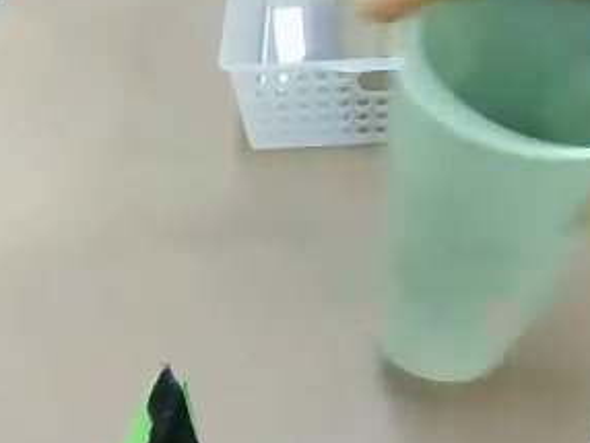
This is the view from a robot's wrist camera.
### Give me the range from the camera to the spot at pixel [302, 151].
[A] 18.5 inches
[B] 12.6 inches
A

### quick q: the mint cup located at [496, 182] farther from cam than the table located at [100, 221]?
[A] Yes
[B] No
B

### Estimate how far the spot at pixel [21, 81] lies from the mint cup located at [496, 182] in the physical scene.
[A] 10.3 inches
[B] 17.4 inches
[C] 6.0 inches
B

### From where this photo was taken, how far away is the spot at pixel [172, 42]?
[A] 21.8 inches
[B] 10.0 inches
A

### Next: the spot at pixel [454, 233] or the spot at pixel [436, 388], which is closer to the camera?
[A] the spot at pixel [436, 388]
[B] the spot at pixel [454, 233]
B

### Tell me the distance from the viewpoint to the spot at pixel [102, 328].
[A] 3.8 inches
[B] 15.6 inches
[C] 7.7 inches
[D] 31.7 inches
B

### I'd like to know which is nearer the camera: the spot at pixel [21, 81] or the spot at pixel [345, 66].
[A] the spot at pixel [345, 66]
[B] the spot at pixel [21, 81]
A

